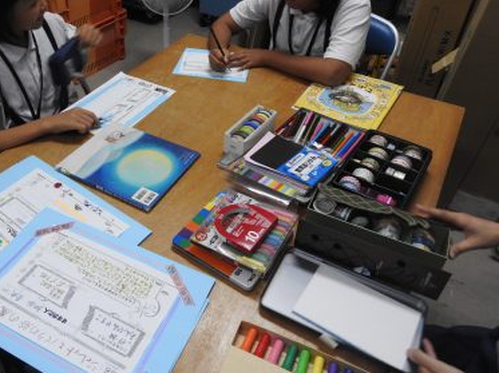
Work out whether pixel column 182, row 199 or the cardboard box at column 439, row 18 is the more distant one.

The cardboard box at column 439, row 18.

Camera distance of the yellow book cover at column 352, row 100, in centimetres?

127.3 centimetres.

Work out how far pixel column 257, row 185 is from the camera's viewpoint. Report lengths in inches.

40.4 inches.

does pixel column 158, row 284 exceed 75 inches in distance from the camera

Nope.

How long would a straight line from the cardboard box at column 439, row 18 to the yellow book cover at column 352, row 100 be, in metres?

0.819 metres.

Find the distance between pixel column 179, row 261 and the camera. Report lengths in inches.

36.6 inches.

